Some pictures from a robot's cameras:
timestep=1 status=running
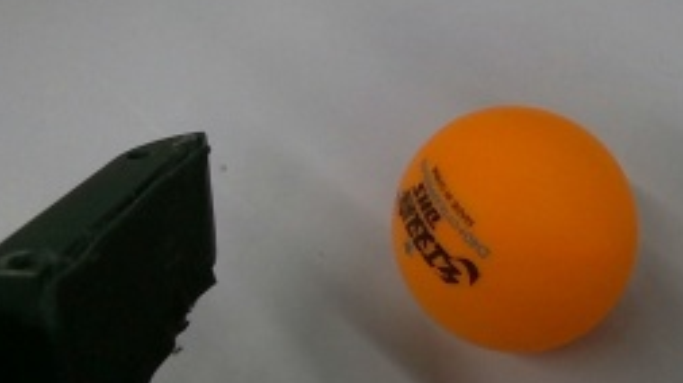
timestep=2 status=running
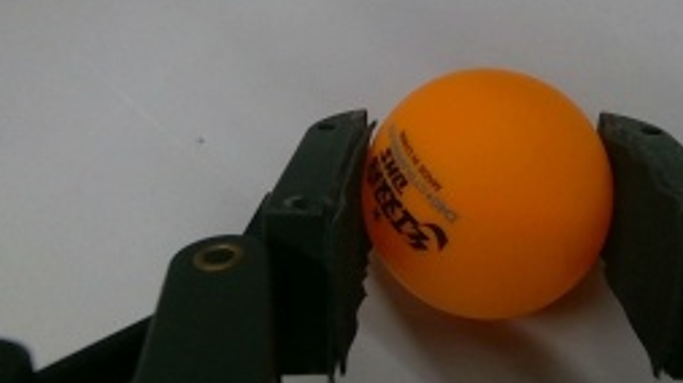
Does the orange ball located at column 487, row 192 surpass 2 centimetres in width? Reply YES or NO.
YES
